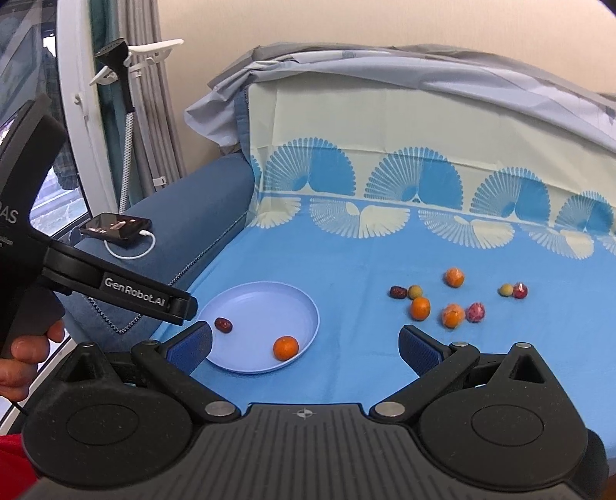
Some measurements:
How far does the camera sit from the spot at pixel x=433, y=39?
about 24.7 in
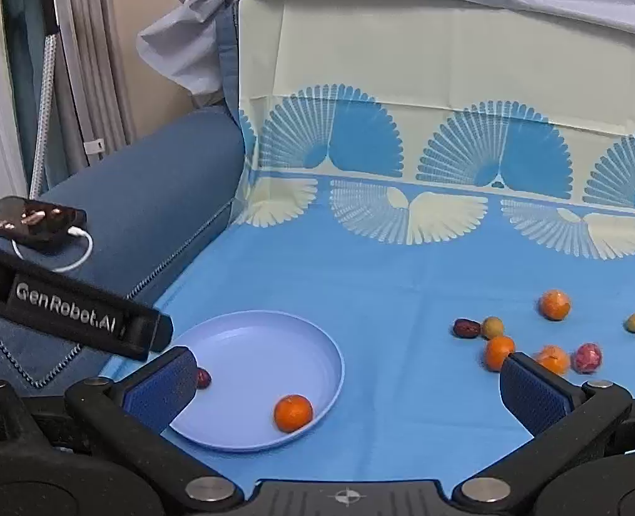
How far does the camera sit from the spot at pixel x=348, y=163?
about 32.7 in
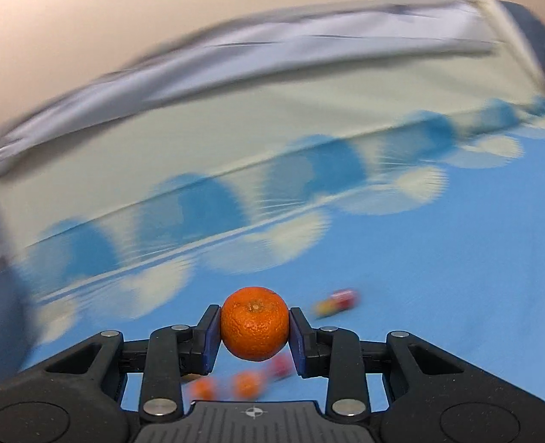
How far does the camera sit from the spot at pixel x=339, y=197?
about 28.7 in
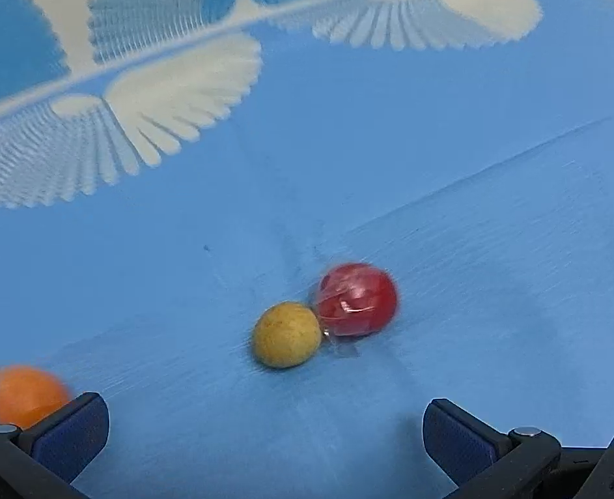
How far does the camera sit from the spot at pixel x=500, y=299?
about 7.3 in
